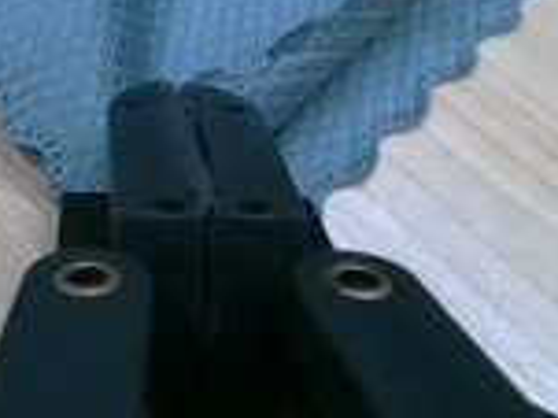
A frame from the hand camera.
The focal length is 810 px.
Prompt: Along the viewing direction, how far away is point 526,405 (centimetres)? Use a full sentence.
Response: The image puts point 526,405 at a depth of 6.2 cm.

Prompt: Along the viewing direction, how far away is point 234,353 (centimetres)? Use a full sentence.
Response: The image puts point 234,353 at a depth of 8.0 cm.

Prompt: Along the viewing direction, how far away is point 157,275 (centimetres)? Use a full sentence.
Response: The image puts point 157,275 at a depth of 7.8 cm.

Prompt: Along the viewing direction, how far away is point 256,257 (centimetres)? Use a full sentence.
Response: The image puts point 256,257 at a depth of 7.8 cm.

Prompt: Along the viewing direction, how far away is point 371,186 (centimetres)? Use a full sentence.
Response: The image puts point 371,186 at a depth of 12.6 cm.

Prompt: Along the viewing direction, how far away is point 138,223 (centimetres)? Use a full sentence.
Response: The image puts point 138,223 at a depth of 7.6 cm.

